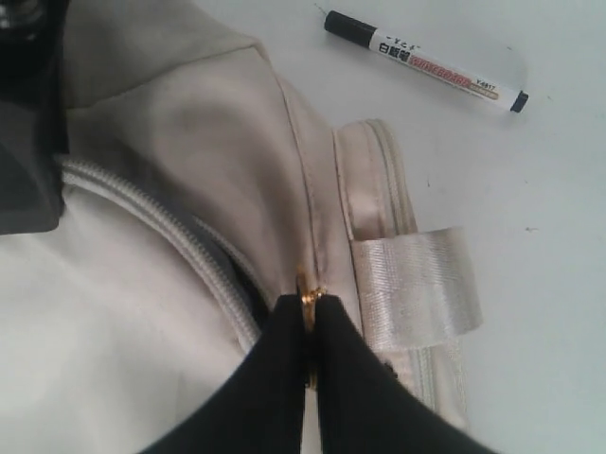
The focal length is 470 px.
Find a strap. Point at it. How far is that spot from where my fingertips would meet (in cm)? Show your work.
Where the fingertips would meet: pixel (308, 330), depth: about 12.0 cm
Strap: pixel (419, 303), depth: about 15.9 cm
Forward = object depth - fingertip depth = 15.9 - 12.0 = 3.9 cm
Right of the fingertips: about 3.9 cm
Down from the fingertips: about 0.1 cm
Distance = sqrt(forward^2 + right^2 + down^2) = sqrt(3.9^2 + 3.9^2 + 0.1^2) = 5.5 cm
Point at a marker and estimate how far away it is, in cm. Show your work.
Position in the image: (399, 49)
Opposite edges: (326, 18), (524, 104)
Size in the image = sqrt((524 - 326)^2 + (104 - 18)^2) = 216 px
True size: about 13.8 cm
Depth = focal length * true size / size in the image = 470 * 13.8 / 216 = 30.0 cm
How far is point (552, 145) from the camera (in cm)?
28.9
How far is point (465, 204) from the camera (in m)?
0.29
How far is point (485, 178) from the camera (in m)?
0.29
